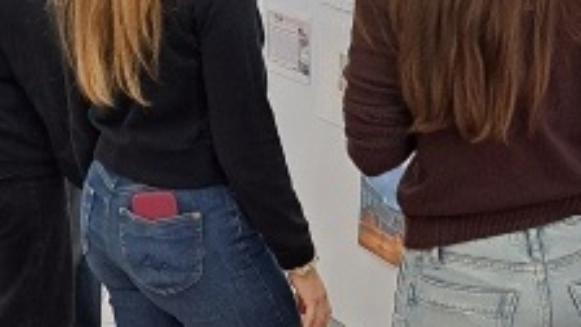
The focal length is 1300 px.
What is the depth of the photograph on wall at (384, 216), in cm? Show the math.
Endpoints: (391, 169), (390, 266)
Real span ≈ 24.7 cm
Span in the image = √((391 − 390)² + (266 − 169)²) = 97 px
Depth = focal length × real span ÷ span in the image = 1300 × 24.7 ÷ 97 = 331.0 cm
